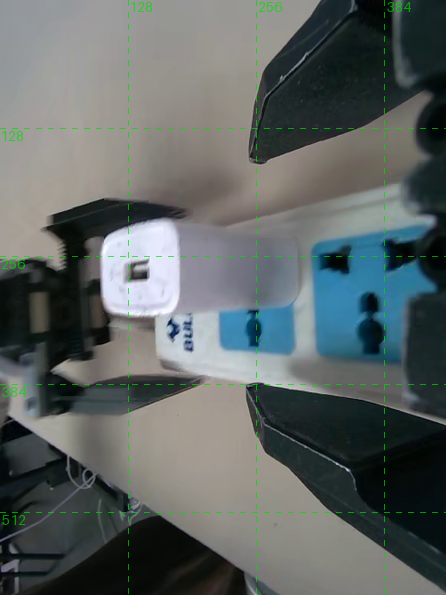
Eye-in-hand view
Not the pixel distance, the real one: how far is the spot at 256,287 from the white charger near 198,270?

20 mm.

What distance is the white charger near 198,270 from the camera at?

91 mm.

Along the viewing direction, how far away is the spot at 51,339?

173 mm.

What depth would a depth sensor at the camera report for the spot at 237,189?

157 mm.

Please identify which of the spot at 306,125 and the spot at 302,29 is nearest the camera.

The spot at 302,29.

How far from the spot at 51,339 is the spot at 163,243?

111 mm.

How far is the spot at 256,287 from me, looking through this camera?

103 mm.

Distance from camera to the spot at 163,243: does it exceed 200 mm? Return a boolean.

False

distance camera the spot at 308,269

108 mm.

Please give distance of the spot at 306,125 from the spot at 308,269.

39 mm.

